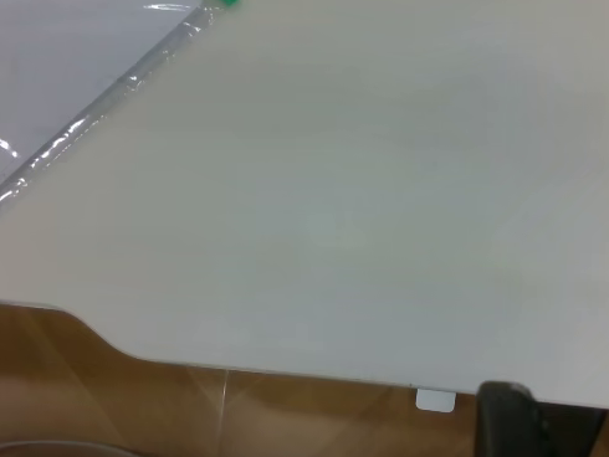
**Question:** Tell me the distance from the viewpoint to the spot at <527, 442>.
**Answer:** It's about 4.0 in away.

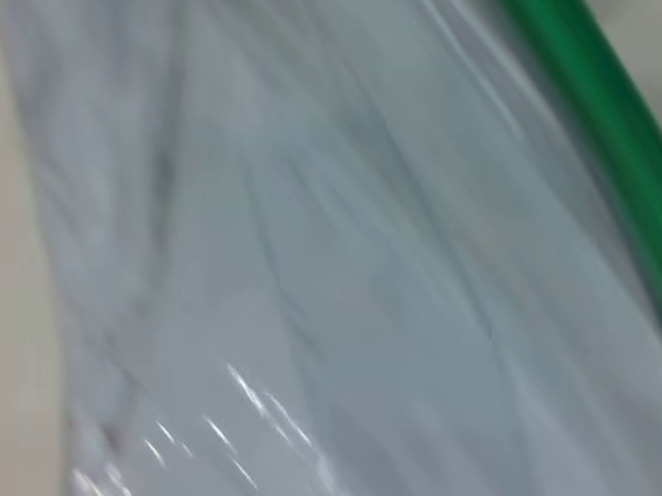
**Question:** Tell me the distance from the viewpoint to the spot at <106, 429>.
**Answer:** It's about 11.8 in away.

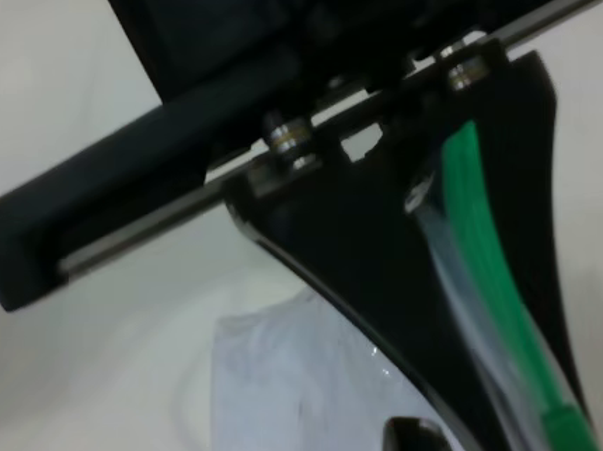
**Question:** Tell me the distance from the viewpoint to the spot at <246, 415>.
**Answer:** It's about 14.0 in away.

